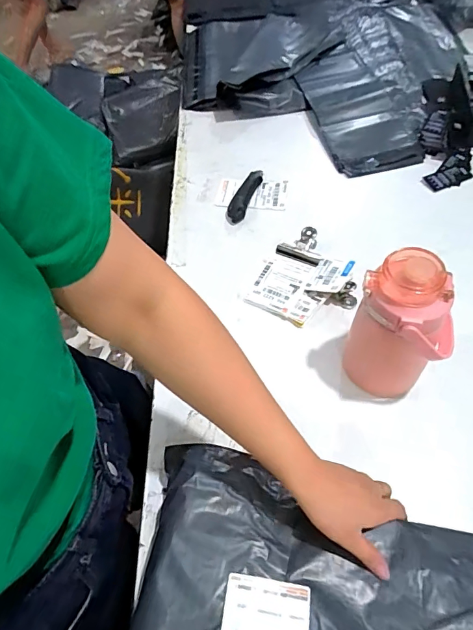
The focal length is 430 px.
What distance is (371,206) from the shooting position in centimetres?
82.7

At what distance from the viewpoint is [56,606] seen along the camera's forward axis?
0.380m

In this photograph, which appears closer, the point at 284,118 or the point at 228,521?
the point at 228,521

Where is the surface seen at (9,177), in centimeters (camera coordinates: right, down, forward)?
(-11.9, -7.2, 22.5)

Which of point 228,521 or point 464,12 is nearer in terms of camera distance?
point 228,521

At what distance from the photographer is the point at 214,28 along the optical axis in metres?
1.146

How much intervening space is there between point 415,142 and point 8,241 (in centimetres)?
84.0

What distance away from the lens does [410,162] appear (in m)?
0.832

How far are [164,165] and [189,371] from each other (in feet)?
4.528

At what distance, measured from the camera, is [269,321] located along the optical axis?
0.638m

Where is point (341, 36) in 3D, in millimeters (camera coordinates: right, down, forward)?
(270, -717, 1103)

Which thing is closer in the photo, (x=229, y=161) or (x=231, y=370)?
(x=231, y=370)

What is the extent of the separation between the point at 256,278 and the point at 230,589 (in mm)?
423

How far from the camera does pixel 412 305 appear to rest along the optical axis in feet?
1.414

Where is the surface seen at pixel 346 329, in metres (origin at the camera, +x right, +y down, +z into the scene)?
(0.160, 0.021, 0.625)

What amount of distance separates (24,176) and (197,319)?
164 millimetres

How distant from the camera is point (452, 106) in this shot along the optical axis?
86.7 centimetres

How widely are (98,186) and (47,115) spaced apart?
49mm

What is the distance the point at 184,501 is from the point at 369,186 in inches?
25.65

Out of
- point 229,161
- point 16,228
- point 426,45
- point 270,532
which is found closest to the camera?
point 16,228

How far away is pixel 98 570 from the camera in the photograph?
0.416m

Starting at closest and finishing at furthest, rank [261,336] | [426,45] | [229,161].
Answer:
[261,336] < [229,161] < [426,45]

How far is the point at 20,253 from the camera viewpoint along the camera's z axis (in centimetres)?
23.7
